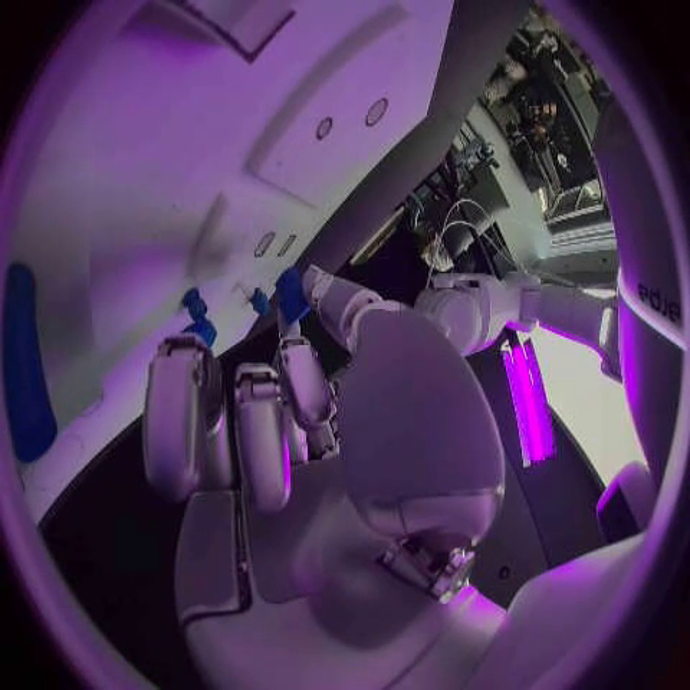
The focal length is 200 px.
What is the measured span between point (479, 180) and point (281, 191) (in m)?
1.541

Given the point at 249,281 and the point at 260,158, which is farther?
the point at 249,281

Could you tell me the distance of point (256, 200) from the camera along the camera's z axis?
0.340 feet

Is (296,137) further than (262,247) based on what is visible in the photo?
No

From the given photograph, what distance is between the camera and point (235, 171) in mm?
75

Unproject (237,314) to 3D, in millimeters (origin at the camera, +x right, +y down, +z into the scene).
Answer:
(-128, -31, 223)

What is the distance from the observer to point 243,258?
0.141 metres

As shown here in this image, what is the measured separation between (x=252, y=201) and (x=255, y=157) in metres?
0.028

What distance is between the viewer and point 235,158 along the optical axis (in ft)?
0.226

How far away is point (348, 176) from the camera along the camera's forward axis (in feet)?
0.543

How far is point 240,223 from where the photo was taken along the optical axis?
107 millimetres

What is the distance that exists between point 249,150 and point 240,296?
0.145 metres

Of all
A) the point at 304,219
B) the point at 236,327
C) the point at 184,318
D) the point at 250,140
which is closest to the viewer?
the point at 250,140

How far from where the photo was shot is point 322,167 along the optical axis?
122mm

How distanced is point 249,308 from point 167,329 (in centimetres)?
13.3

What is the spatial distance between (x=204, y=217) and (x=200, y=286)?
5.5 centimetres

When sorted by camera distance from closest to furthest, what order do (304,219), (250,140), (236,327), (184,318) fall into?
1. (250,140)
2. (184,318)
3. (304,219)
4. (236,327)

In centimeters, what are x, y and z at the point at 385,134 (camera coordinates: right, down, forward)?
(4.3, -15.9, 13.8)

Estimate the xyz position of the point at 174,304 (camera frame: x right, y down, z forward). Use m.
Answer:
(-0.116, -0.023, 0.105)

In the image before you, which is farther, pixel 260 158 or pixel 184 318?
pixel 184 318

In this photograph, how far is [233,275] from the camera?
5.87 inches

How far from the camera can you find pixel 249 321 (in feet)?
0.937

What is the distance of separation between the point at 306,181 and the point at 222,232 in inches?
2.69
